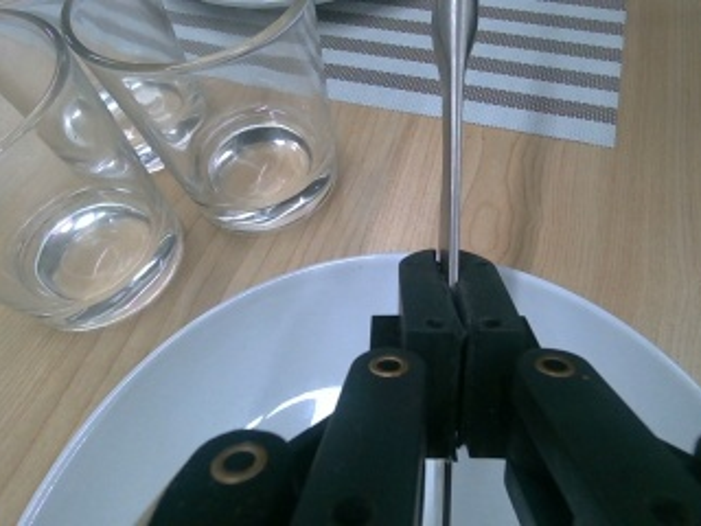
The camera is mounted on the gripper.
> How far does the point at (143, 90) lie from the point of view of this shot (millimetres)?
134
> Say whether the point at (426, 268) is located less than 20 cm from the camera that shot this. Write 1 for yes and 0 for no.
1
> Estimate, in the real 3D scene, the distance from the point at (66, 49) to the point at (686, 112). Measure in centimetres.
24.4
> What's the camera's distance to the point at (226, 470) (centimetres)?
5.9
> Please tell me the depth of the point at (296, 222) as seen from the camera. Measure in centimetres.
20.2
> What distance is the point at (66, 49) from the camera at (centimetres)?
13.6
